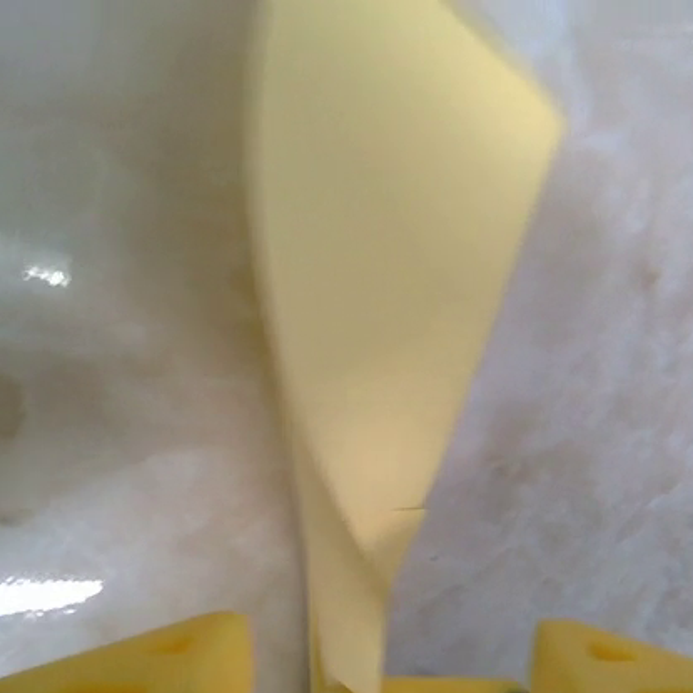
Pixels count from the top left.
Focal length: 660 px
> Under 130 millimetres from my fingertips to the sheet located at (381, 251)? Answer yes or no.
yes
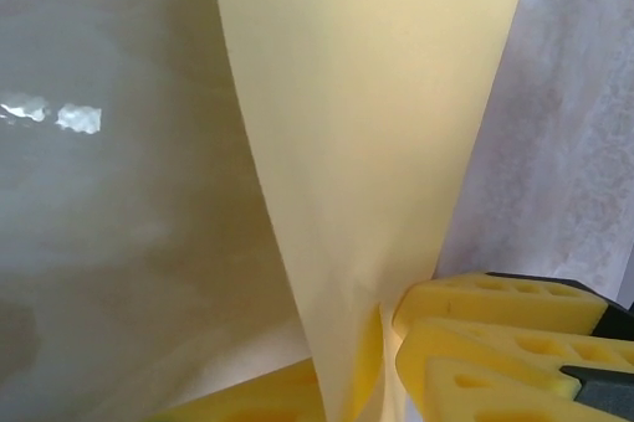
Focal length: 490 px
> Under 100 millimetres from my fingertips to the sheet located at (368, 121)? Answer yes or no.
yes
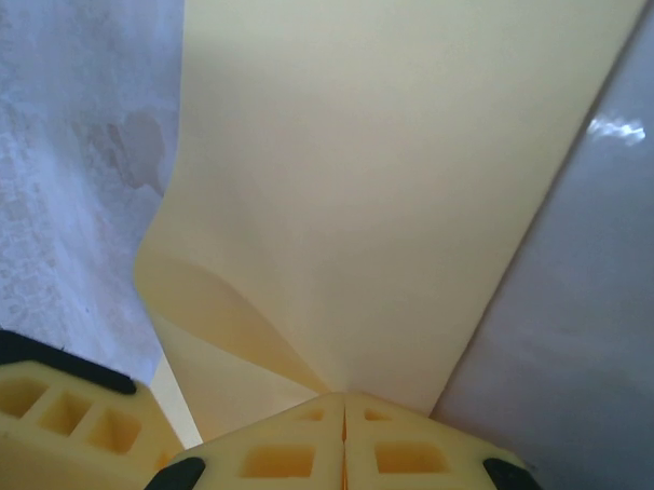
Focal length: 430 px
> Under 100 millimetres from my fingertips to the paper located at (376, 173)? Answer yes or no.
yes
